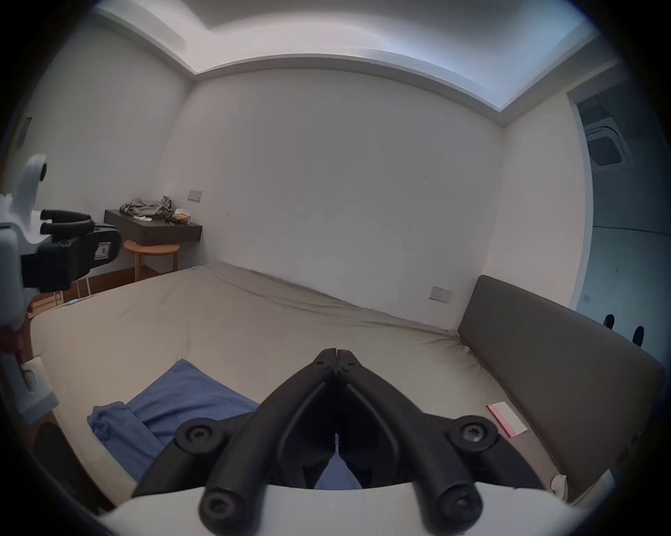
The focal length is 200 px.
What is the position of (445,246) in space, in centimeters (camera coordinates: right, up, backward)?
(78.7, 15.6, -127.8)

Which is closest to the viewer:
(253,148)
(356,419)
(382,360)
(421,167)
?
(356,419)

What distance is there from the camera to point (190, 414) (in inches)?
11.88

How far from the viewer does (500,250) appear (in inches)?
43.33

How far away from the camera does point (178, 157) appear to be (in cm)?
138.6

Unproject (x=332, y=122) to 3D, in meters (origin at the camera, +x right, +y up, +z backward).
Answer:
(-0.024, 1.079, -1.228)

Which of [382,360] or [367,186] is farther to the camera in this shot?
[367,186]

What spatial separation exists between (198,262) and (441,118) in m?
2.370

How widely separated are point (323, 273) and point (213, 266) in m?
0.829

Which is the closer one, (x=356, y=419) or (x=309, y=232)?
(x=356, y=419)

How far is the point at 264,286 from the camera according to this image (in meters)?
1.237

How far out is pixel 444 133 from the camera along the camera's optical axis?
44.87 inches

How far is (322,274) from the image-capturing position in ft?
4.616

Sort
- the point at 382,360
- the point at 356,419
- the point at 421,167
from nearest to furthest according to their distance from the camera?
the point at 356,419 < the point at 382,360 < the point at 421,167

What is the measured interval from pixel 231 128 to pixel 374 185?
1.332 meters

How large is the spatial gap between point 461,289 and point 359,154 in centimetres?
123.8

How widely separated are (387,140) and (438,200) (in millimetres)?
565

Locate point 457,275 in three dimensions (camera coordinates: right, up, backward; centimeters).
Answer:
(89.7, -5.2, -129.8)

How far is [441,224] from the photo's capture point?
1259 mm

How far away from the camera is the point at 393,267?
4.415 feet

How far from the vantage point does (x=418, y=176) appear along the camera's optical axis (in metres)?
1.226

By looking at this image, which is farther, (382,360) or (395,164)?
(395,164)

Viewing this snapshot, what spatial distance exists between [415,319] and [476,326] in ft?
1.504
